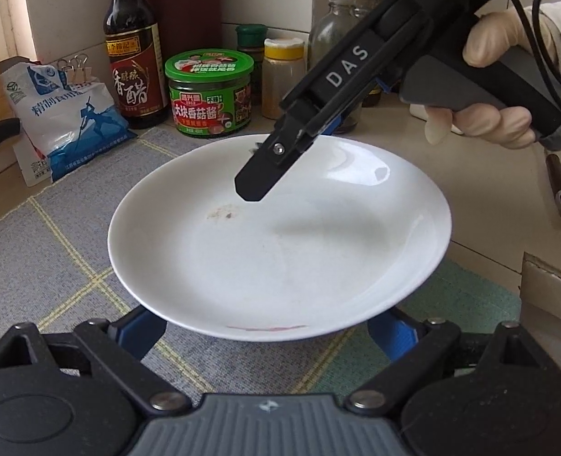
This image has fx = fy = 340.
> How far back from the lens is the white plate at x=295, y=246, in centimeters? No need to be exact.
17 cm
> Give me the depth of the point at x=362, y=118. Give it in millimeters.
424 mm
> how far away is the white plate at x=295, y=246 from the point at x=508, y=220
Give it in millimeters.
245 mm
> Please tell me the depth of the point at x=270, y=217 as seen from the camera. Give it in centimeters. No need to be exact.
19 cm
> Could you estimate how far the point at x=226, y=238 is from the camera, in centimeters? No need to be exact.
18 cm
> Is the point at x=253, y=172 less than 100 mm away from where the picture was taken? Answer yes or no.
no
